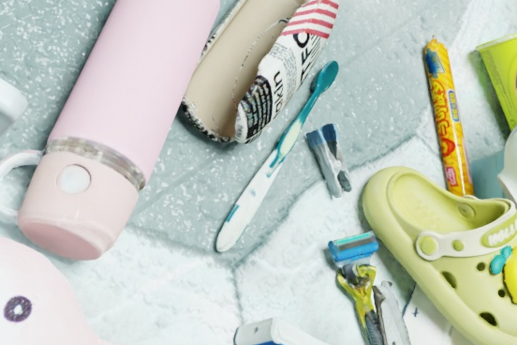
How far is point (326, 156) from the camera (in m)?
0.651
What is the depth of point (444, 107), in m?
0.747
